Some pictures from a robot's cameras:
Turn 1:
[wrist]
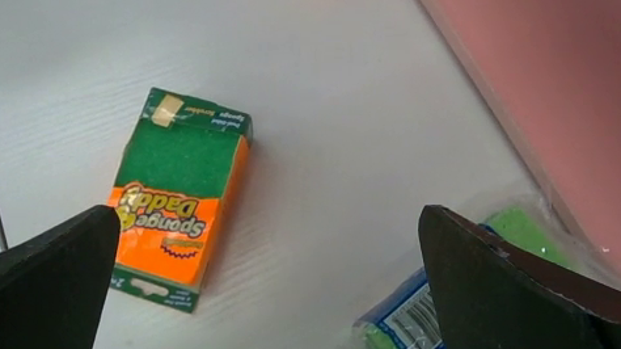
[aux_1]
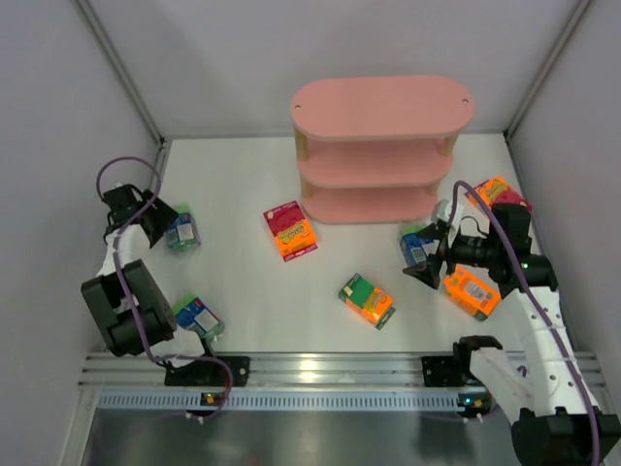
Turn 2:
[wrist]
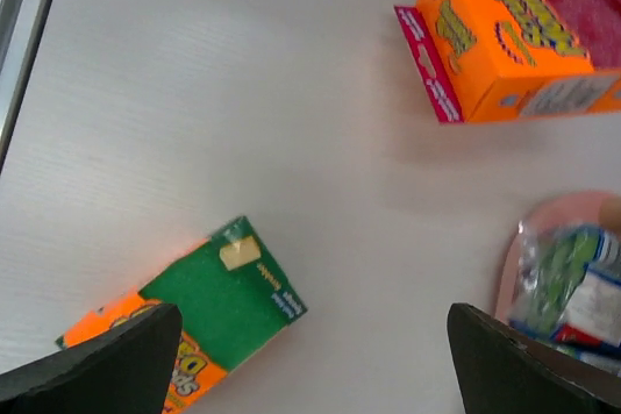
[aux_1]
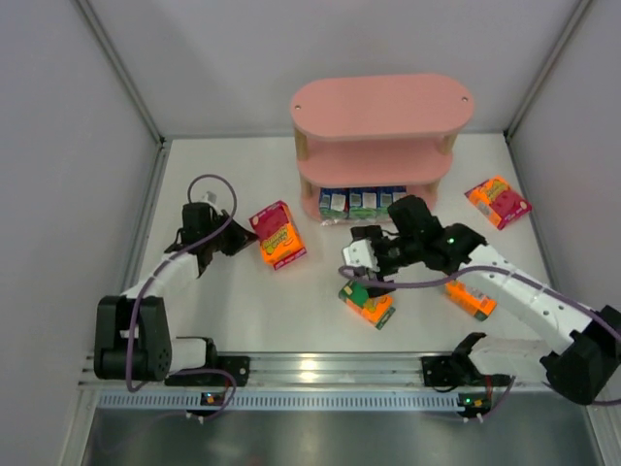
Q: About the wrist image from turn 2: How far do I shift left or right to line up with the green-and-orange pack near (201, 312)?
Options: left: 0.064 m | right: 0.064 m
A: left: 0.064 m
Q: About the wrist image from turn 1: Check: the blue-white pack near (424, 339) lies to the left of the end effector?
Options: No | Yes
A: No
